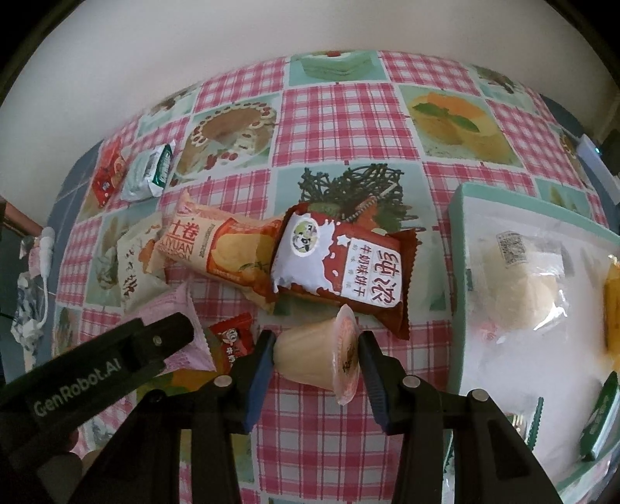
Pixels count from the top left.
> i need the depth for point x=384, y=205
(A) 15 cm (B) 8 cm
A
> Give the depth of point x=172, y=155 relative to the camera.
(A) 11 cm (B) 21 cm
B
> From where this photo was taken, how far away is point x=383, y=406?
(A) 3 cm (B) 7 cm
B
